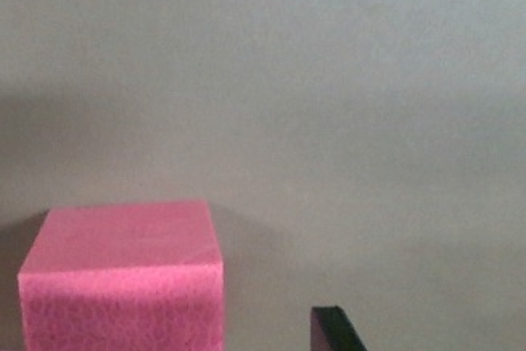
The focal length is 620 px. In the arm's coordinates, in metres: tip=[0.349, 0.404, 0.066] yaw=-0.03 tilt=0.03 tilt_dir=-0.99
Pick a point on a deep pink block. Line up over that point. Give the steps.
Deep pink block: pixel (123, 326)
Where the gripper would land: (131, 299)
Error right in the picture ≈ -0.003 m
Error up in the picture ≈ -0.008 m
Picture right, in the arm's axes = (cos(yaw), sin(yaw)) = (cos(-0.03), sin(-0.03)) = (1.000, -0.030)
Picture up, in the arm's axes = (-sin(yaw), cos(yaw)) = (0.030, 1.000)
Move = error right × picture right + error up × picture up = -0.003 × (1.000, -0.030) + (-0.008) × (0.030, 1.000) = (-0.003, -0.008) m
Goal = tip + move = (0.349, 0.404) + (-0.003, -0.008) = (0.346, 0.396) m
Distance to move = √((-0.003)² + (-0.008)²) = 0.009 m
Already lined up (within 0.02 m)? 0.009 < 0.02, so yes
